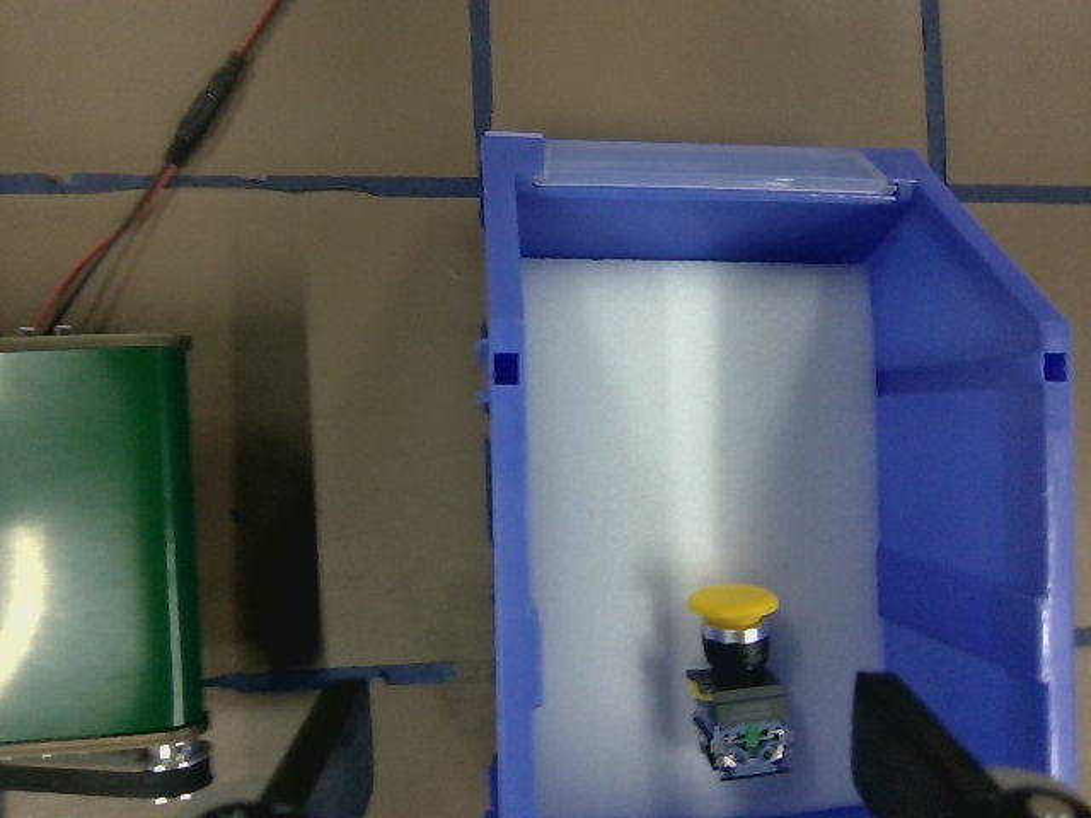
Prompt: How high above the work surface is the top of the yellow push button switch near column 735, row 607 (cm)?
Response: It reaches 6.5 centimetres.

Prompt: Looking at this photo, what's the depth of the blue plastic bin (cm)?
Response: The camera is 31.1 centimetres from the blue plastic bin.

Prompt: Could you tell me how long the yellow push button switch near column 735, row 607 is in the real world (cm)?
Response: I make the yellow push button switch near column 735, row 607 about 3.7 centimetres.

